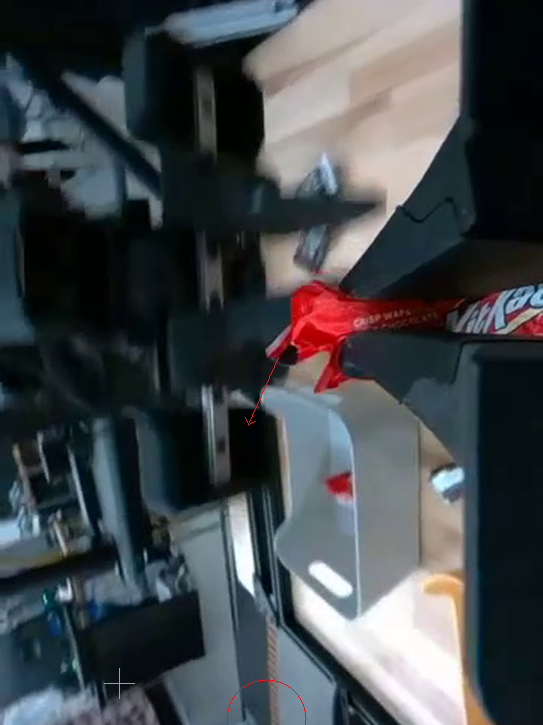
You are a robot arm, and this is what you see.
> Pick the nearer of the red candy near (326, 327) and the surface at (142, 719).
The red candy near (326, 327).
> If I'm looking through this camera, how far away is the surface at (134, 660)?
3.58 m.
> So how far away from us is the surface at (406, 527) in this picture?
0.42 m.
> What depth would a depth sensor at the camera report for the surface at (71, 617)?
3.52 m.
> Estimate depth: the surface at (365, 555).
0.40 m.
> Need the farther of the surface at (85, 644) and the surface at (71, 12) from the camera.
The surface at (85, 644).
